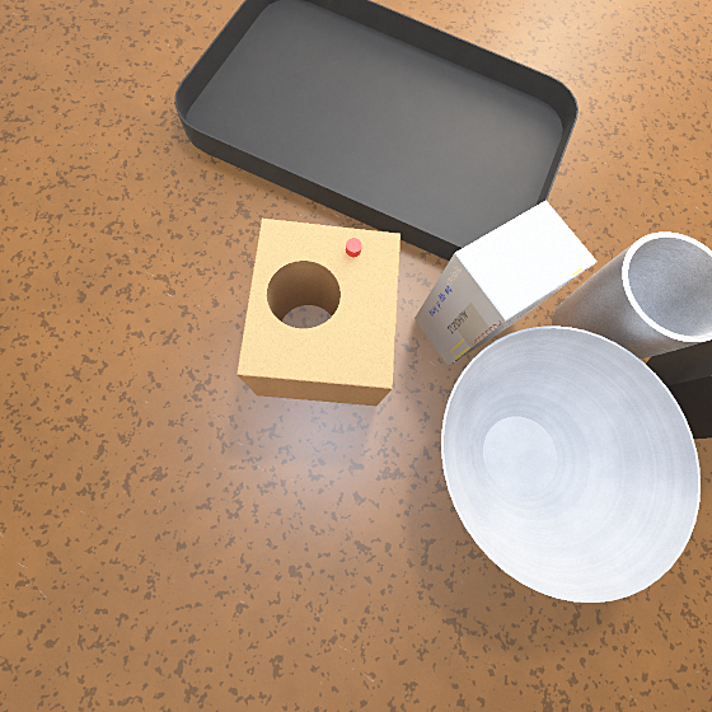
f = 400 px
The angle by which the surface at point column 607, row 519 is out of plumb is 38 deg.
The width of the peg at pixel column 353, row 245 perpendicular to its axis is 1.0 centimetres.
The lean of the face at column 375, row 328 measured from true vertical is 90 deg.
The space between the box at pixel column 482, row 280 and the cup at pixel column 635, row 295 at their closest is 2.7 centimetres.
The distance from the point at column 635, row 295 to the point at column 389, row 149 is 24.0 centimetres.
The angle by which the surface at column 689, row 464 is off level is 67 deg.
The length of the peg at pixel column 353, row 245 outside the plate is 0.6 centimetres.
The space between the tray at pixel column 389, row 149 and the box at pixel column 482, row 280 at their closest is 0.5 centimetres.
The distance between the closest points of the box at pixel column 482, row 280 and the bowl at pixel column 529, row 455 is 0.5 centimetres.
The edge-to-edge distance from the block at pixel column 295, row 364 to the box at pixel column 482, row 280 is 2.6 centimetres.
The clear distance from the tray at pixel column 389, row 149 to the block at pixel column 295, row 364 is 4.2 centimetres.
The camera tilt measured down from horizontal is 74 deg.
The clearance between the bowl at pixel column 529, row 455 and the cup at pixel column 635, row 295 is 0.8 centimetres.
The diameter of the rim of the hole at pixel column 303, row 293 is 4.5 centimetres.
